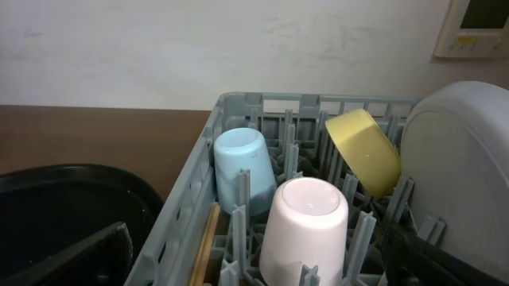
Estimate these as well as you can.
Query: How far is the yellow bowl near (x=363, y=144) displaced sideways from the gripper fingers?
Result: It comes to 118 mm to the right.
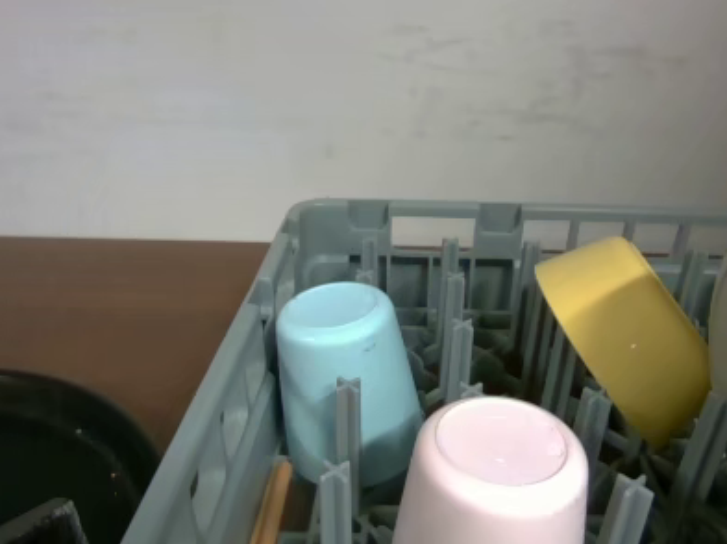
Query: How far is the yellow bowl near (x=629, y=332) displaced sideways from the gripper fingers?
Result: It comes to 120 mm to the right.
